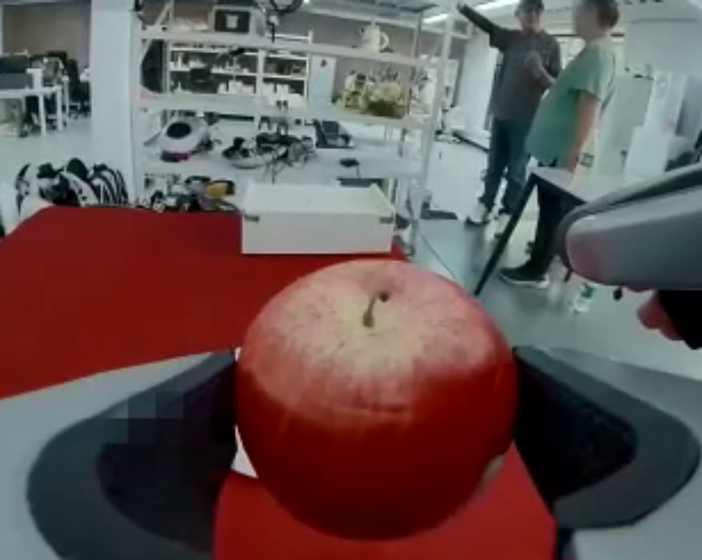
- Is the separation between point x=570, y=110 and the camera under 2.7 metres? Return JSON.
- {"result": true}
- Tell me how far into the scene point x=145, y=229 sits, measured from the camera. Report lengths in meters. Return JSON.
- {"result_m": 0.57}
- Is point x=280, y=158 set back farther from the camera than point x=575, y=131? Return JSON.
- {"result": true}
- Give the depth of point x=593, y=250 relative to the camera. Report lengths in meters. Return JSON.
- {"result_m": 0.12}
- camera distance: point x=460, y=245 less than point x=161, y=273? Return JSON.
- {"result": false}
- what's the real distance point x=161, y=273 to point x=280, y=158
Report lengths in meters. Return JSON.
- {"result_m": 1.90}
